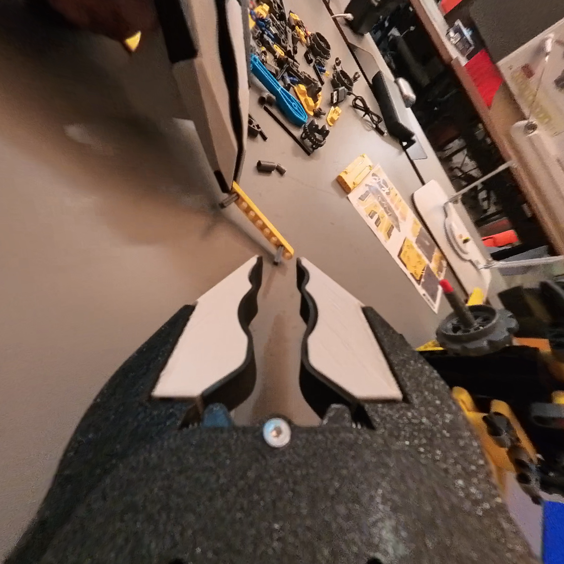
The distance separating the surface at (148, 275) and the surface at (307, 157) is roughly 8.2 inches.
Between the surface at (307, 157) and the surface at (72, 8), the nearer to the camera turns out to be the surface at (72, 8).
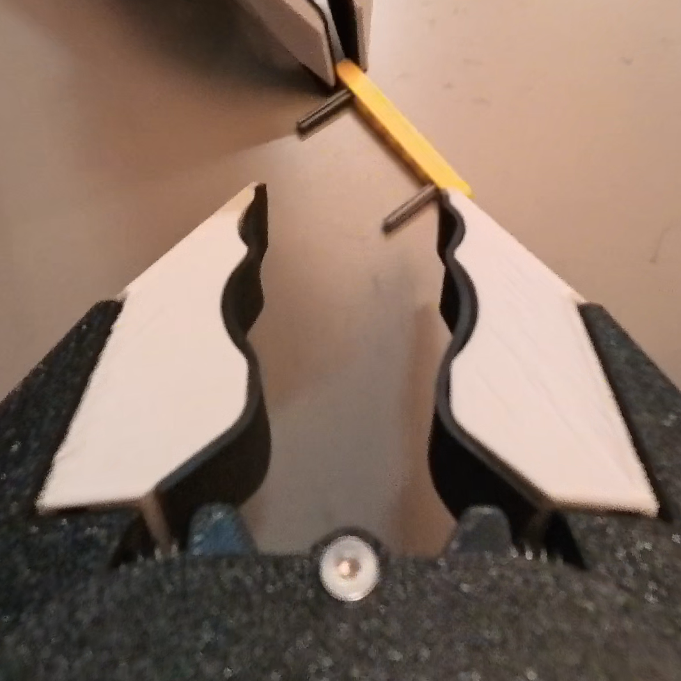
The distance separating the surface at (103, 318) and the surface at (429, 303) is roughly 4.4 inches.
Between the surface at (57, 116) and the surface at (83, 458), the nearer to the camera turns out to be the surface at (83, 458).
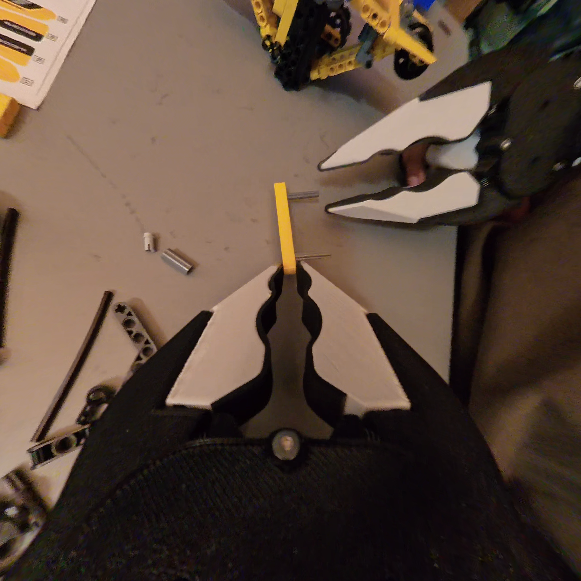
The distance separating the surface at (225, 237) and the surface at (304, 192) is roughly 3.0 inches.
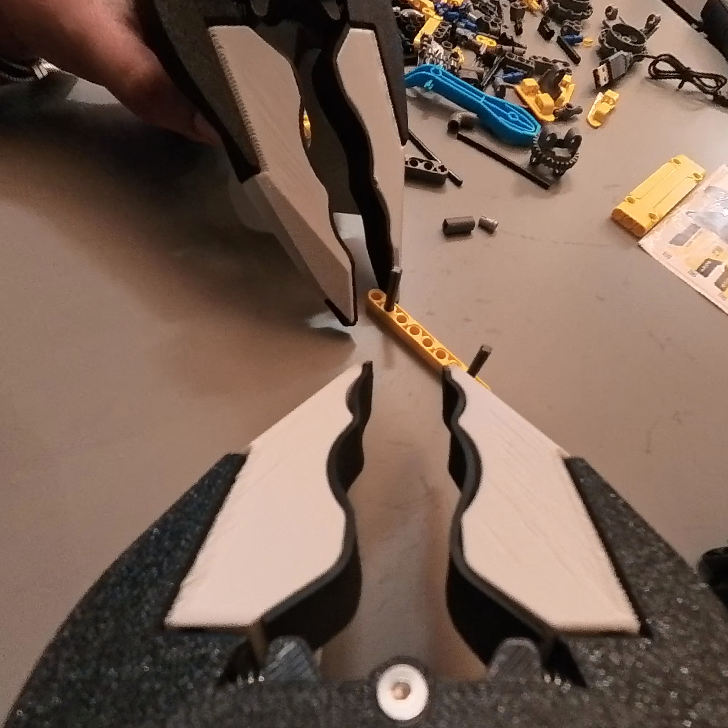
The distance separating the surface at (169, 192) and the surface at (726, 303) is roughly 11.9 inches.
